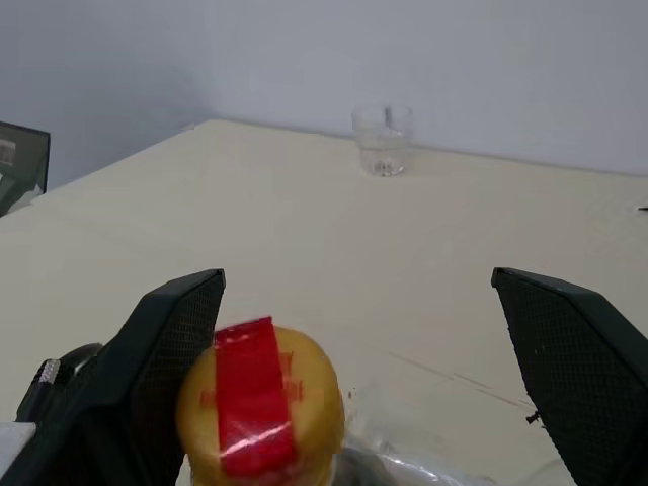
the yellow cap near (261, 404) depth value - 69 millimeters
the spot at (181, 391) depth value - 70 millimeters
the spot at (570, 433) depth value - 72 millimeters
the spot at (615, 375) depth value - 62 millimeters
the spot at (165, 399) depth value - 64 millimeters
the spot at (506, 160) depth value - 557 millimeters
